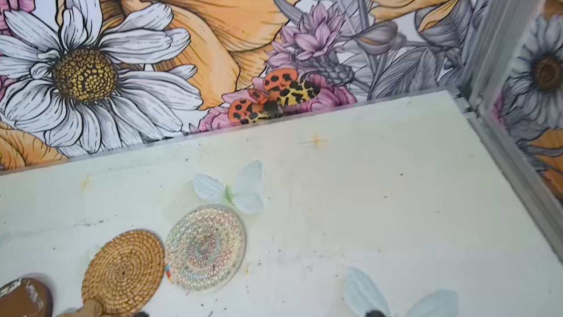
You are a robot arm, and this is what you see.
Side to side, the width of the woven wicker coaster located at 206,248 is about 0.101 m.
